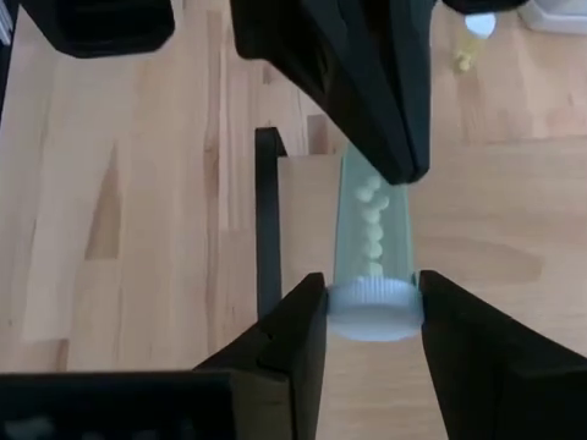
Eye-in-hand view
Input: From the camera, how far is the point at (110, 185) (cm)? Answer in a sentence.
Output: The camera sees the point at (110, 185) at a depth of 40.7 centimetres.
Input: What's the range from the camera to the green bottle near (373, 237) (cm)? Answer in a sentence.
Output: From the viewpoint of this photo, the green bottle near (373, 237) is 10.1 centimetres away.
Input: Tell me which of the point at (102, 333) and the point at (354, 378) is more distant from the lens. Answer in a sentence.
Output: Of the point at (102, 333) and the point at (354, 378), the one with the larger depth is the point at (102, 333).
